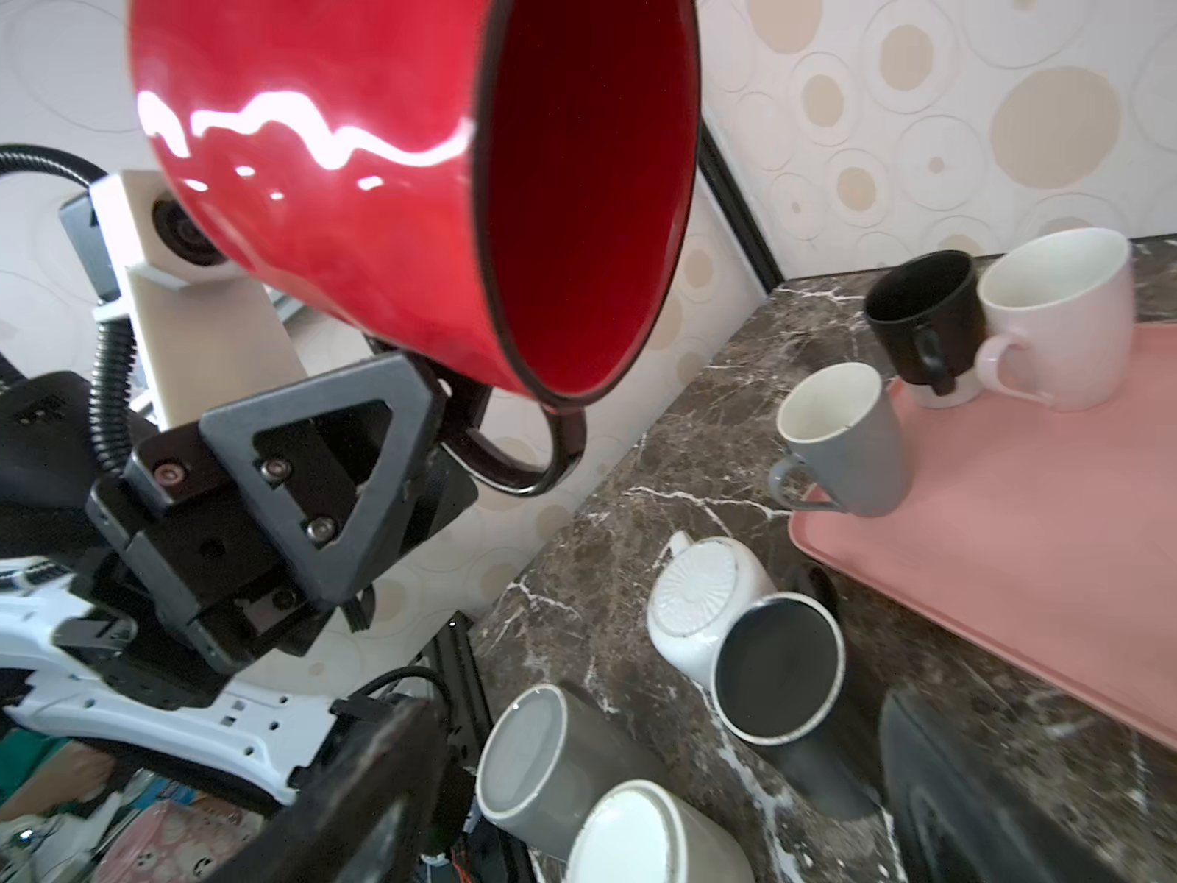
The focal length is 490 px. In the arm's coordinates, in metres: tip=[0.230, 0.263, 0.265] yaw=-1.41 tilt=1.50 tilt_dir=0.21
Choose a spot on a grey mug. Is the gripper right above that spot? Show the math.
Grey mug: at (845, 435)
Spot straight below the gripper: below the picture
Error right in the picture ≈ 0.057 m
Error up in the picture ≈ 0.241 m
Picture right, in the arm's axes = (cos(yaw), sin(yaw)) = (cos(-1.41), sin(-1.41)) = (0.160, -0.987)
Picture up, in the arm's axes = (-sin(yaw), cos(yaw)) = (0.987, 0.160)
Move = error right × picture right + error up × picture up = 0.057 × (0.160, -0.987) + 0.241 × (0.987, 0.160) = (0.247, -0.018) m
Goal = tip + move = (0.230, 0.263) + (0.247, -0.018) = (0.477, 0.245) m
Distance to move = √(0.247² + (-0.018)²) = 0.248 m
Lined up (within 0.02 m)? 0.248 ≥ 0.02, so no
